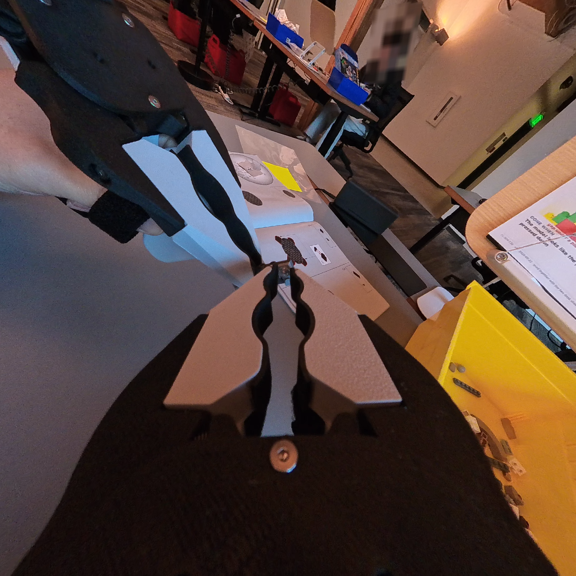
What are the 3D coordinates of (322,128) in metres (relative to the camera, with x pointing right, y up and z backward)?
(0.268, 1.258, -1.903)

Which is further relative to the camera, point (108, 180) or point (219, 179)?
point (219, 179)

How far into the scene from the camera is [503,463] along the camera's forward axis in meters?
0.28

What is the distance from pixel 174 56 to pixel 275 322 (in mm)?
3826

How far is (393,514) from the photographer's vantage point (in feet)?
0.14

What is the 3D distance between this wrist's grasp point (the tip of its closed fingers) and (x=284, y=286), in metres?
0.14

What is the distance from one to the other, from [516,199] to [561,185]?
0.142 feet

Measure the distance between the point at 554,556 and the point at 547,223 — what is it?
347 mm

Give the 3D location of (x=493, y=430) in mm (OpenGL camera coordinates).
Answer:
(273, -188, -320)

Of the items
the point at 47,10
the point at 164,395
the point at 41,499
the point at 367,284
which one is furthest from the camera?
the point at 367,284

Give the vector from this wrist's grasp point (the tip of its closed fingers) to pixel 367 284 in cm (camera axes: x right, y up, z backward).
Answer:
(12.9, -0.8, -23.6)

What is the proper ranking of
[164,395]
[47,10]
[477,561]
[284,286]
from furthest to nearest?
[284,286], [47,10], [164,395], [477,561]

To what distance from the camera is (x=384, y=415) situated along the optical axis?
0.202 feet

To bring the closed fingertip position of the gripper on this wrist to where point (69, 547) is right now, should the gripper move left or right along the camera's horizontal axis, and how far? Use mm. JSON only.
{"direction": "left", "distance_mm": 34}

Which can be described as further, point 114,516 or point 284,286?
point 284,286

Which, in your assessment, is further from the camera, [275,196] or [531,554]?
[275,196]

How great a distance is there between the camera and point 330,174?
25.06 inches

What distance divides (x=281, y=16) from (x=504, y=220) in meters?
2.91

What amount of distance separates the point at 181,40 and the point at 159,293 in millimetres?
4637

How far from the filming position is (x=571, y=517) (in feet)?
0.75

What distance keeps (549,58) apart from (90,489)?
7.94m

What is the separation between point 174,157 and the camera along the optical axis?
12.5cm

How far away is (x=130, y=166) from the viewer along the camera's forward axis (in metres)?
0.10

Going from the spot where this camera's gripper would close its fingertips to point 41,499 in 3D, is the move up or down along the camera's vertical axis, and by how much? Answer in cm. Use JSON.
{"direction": "down", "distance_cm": 11.9}

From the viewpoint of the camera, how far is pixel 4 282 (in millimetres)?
167

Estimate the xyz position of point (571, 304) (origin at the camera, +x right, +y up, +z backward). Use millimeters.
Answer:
(342, -20, -291)

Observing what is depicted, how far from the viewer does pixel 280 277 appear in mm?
150
